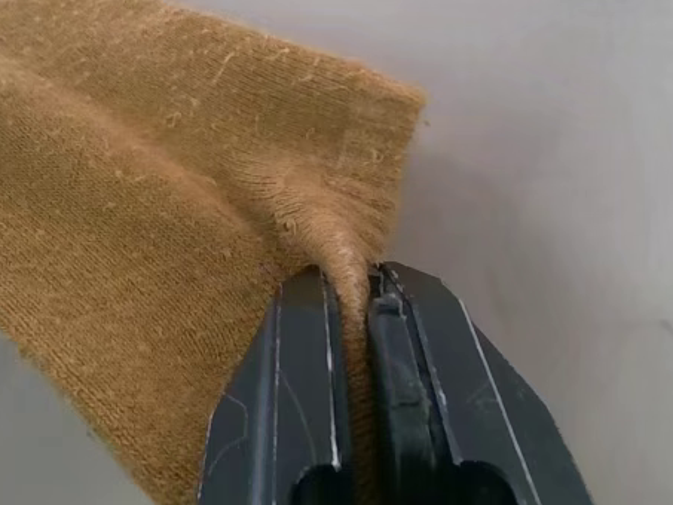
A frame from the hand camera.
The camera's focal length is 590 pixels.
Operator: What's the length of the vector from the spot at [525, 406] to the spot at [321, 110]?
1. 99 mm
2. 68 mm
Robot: 2.
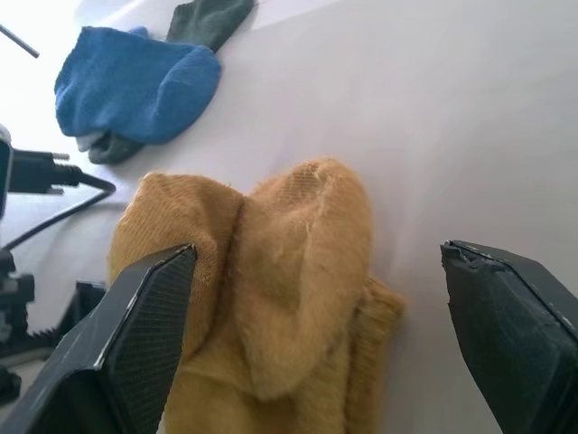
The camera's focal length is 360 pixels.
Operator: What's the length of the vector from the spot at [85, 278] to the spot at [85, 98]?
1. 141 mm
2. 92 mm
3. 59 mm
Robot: 1.
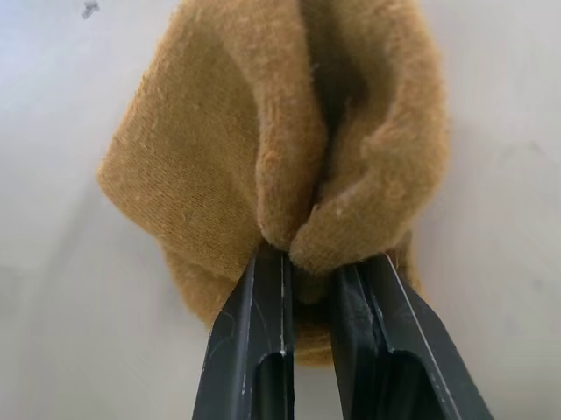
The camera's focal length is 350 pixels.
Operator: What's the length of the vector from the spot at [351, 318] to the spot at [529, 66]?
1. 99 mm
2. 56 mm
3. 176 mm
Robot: 1.
